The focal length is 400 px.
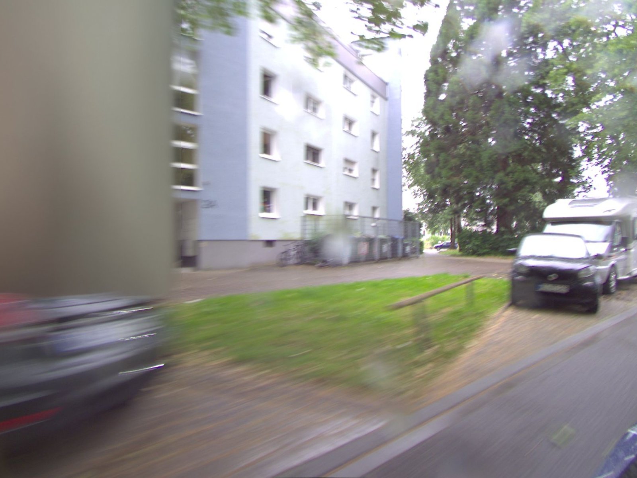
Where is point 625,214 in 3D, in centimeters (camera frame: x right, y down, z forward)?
(857, -64, 1093)

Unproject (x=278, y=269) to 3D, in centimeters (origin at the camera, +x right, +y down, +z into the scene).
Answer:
(-159, 117, 1574)

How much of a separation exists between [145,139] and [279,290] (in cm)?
797

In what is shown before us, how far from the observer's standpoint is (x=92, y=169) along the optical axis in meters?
13.5

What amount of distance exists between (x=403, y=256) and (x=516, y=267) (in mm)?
15222

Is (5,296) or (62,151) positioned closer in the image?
(5,296)

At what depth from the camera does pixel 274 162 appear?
19.4 meters

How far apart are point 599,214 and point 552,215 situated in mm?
1238

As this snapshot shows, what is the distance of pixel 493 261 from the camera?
68.9ft

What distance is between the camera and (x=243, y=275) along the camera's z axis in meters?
13.6

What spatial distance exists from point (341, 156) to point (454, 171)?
8093 millimetres

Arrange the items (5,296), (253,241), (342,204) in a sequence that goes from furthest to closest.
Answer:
(342,204) → (253,241) → (5,296)

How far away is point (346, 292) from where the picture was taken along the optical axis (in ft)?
30.3

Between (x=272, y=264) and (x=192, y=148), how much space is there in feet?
19.2

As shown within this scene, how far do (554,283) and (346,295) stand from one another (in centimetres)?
474

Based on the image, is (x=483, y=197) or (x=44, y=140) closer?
(x=44, y=140)

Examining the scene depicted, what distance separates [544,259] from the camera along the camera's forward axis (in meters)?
9.10

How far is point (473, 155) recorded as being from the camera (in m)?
26.1

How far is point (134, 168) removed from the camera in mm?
14312

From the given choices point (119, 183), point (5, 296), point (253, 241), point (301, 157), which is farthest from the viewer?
point (301, 157)

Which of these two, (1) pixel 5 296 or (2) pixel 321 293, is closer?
(1) pixel 5 296

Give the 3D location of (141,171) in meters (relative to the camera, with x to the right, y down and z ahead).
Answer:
(-6.19, -2.26, 13.86)

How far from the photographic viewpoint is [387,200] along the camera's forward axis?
104 feet
